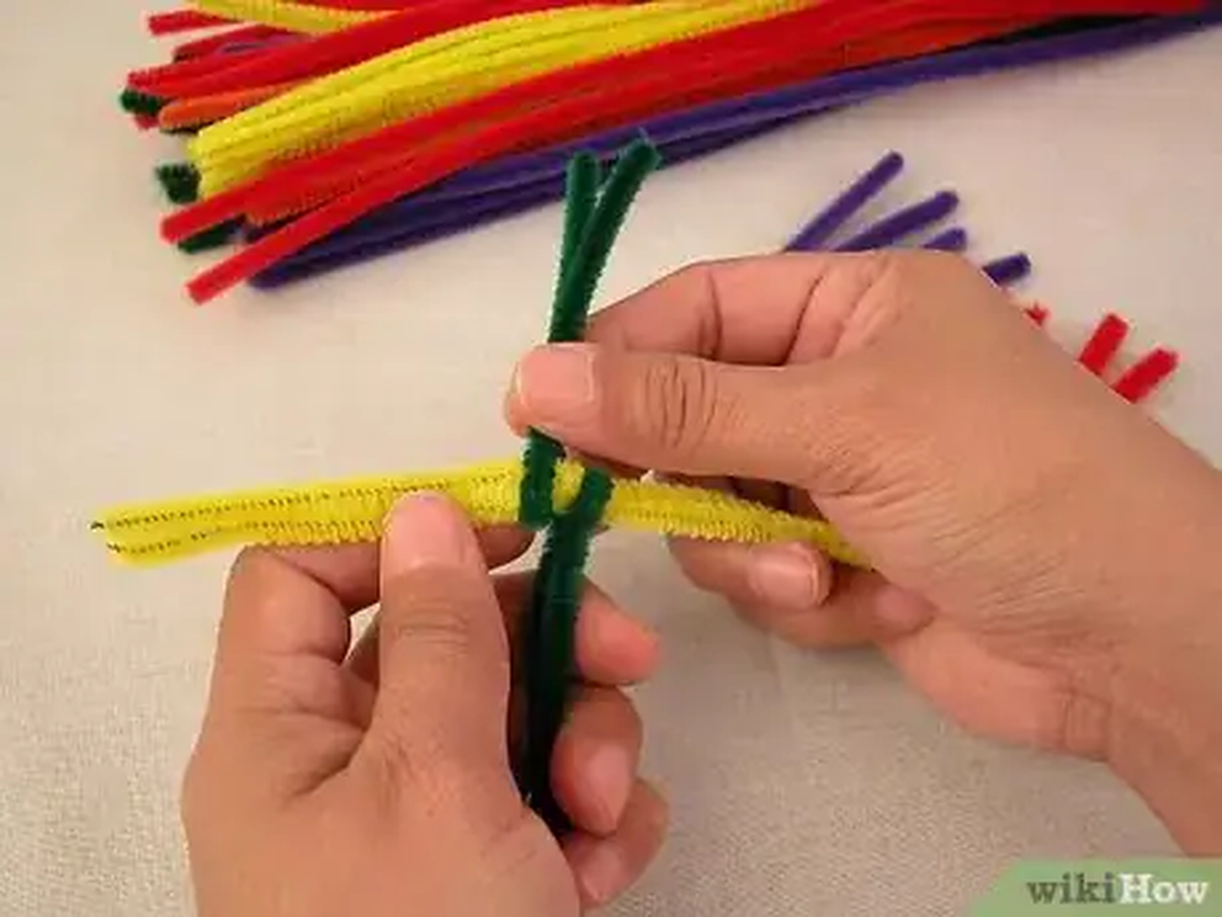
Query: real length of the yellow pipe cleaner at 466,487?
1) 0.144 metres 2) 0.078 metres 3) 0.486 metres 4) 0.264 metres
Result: 1
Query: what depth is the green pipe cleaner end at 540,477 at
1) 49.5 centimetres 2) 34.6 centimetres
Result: 1
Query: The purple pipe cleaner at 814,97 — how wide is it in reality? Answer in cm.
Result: 0.6 centimetres.
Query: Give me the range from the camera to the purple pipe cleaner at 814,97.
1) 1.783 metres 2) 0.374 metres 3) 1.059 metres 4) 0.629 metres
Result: 4
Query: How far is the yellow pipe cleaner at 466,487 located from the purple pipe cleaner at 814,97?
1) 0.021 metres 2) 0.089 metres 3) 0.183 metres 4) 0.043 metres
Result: 3
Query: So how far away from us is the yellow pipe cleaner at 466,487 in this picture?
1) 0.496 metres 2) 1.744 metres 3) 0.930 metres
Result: 1
